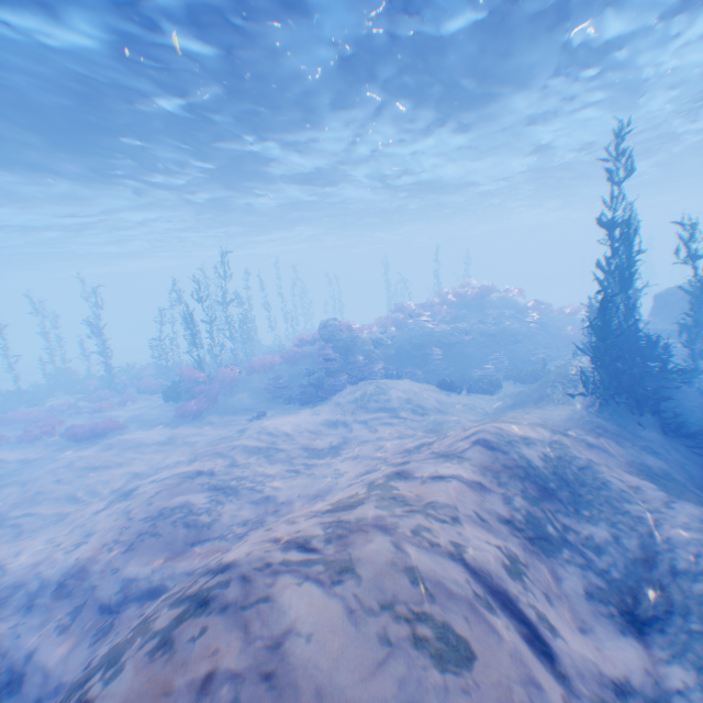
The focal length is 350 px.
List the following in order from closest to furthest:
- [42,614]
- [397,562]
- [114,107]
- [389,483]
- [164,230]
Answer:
[397,562] → [389,483] → [42,614] → [114,107] → [164,230]

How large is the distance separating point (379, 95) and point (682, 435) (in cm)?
1503

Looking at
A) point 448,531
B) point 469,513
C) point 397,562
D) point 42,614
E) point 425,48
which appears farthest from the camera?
point 425,48

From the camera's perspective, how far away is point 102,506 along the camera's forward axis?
348 inches

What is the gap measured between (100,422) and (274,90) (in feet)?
52.4

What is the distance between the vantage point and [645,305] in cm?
3638

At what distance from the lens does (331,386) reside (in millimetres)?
15445

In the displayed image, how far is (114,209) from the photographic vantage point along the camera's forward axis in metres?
25.6

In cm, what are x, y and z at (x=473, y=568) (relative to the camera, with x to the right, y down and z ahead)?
(118, 210, 340)

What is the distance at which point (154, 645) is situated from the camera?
248cm

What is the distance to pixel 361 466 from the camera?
25.4 feet

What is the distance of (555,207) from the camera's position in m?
47.4

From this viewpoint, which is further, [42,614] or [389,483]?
[42,614]

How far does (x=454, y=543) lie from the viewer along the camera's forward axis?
3.64 metres

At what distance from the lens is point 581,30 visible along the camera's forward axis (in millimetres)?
11461

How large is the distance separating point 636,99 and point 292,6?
57.6ft

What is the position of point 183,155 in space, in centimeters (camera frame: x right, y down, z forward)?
(-842, -986, 1767)

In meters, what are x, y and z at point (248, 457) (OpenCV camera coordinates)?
(-2.86, 2.95, 9.77)

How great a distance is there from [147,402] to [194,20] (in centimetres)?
1793

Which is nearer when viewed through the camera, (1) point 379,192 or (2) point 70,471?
(2) point 70,471

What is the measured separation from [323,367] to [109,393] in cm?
1520

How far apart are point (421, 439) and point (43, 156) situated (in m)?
20.7

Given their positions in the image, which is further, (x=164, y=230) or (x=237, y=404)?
(x=164, y=230)
